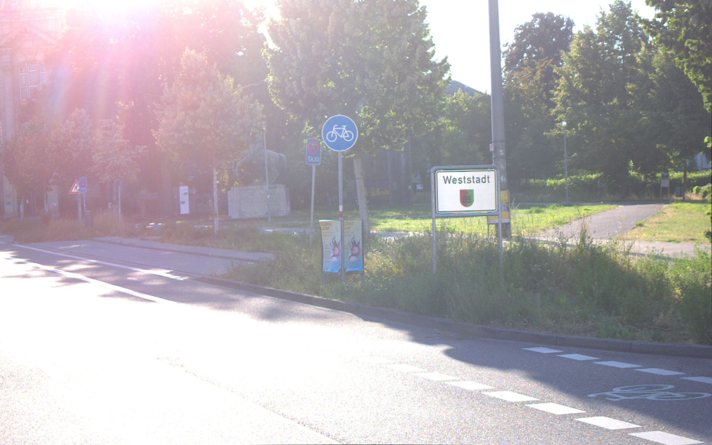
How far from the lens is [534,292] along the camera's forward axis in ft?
53.9

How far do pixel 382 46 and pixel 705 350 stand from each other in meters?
16.7

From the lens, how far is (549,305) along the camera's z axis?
1518cm

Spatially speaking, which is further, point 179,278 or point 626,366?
point 179,278

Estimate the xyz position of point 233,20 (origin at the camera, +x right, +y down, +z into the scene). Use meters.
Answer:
(-7.09, -11.62, 75.21)

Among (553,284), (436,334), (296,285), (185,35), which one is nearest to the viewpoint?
(436,334)

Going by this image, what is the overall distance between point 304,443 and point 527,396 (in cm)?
263

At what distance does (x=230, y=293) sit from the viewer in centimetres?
2295

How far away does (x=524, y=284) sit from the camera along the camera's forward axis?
1836 centimetres

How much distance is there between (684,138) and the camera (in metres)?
68.2

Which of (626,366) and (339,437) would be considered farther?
(626,366)

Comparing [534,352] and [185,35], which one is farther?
[185,35]

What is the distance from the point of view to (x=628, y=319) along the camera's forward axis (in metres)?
15.3

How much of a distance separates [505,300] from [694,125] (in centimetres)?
5463

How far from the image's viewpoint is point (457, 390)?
10.7 m

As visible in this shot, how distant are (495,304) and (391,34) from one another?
45.1 ft

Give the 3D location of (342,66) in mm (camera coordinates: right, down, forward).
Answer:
(-252, -3345, 28308)

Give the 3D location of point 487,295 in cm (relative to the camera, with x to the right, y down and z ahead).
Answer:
(162, 94, 1540)

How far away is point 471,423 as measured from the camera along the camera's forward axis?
921 cm

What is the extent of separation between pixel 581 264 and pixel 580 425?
427 inches

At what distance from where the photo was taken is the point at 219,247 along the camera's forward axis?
131ft

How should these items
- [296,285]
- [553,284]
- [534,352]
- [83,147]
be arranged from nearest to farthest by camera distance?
[534,352]
[553,284]
[296,285]
[83,147]

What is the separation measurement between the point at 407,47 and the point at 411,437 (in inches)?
777
